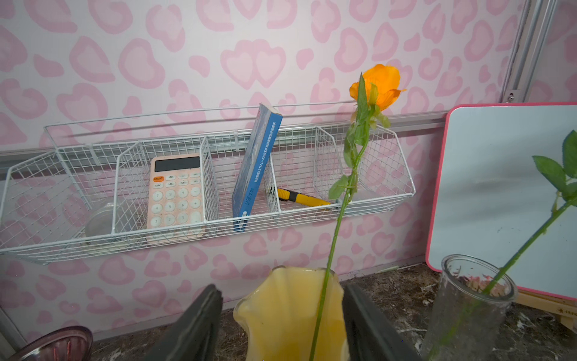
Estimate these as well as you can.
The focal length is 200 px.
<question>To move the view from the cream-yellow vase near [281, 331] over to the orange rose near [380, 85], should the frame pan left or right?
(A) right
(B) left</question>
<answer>(A)</answer>
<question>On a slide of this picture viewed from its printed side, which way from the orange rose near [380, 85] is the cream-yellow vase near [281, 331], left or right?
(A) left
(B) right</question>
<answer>(A)</answer>
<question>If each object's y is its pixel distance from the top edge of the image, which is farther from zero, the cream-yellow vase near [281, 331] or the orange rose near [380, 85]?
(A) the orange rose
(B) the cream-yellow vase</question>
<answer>(B)</answer>
